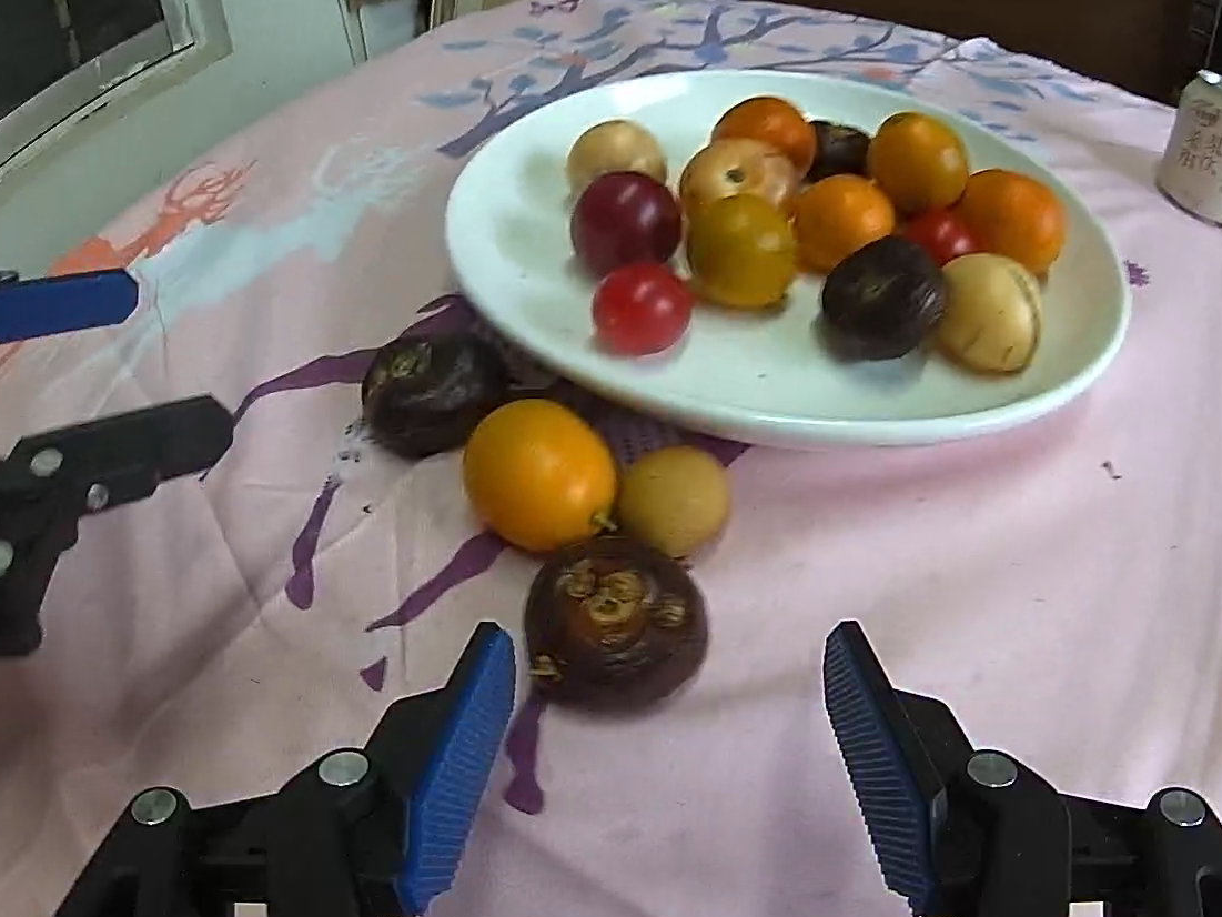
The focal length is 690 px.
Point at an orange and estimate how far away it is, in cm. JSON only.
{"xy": [542, 475], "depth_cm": 15.8}
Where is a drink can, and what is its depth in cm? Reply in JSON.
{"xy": [1213, 154], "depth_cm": 28.5}
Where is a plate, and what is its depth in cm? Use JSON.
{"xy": [745, 375], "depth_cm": 20.5}
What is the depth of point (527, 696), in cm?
14.9
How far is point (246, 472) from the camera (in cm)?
19.3
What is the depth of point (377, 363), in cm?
20.0
